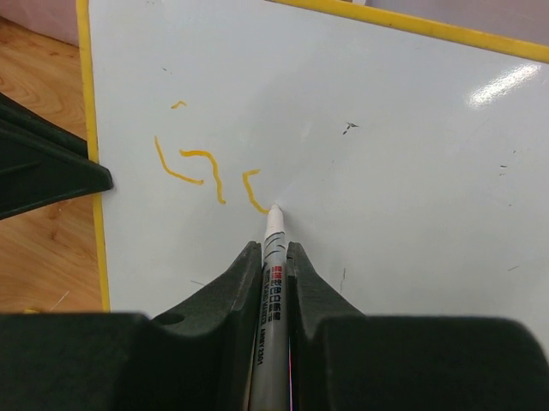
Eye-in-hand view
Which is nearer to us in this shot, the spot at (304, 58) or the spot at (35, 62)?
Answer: the spot at (304, 58)
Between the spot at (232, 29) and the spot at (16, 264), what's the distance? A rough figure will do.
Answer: approximately 320mm
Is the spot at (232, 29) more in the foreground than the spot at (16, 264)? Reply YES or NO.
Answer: YES
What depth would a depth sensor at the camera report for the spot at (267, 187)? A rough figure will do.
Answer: approximately 196mm
